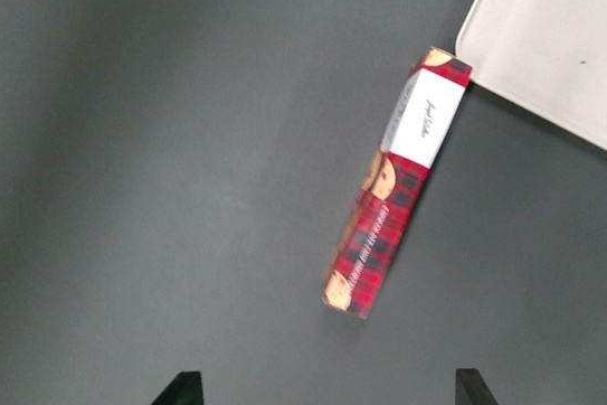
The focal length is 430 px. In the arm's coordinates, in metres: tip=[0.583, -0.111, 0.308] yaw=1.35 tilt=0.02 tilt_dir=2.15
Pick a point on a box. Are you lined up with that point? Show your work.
Box: pixel (429, 100)
Where the gripper would land: (339, 251)
Gap right in the picture ≈ 0.078 m
Gap up in the picture ≈ 0.129 m
Picture right, in the arm's axes = (cos(yaw), sin(yaw)) = (cos(1.35), sin(1.35)) = (0.219, 0.976)
Picture up, in the arm's axes = (-sin(yaw), cos(yaw)) = (-0.976, 0.219)
Move = gap right × picture right + gap up × picture up = 0.078 × (0.219, 0.976) + 0.129 × (-0.976, 0.219) = (-0.109, 0.104) m
Target = tip + move = (0.583, -0.111) + (-0.109, 0.104) = (0.474, -0.007) m
Distance to move = √((-0.109)² + 0.104²) = 0.151 m
Lined up (within 0.02 m)? 0.151 ≥ 0.02, so no
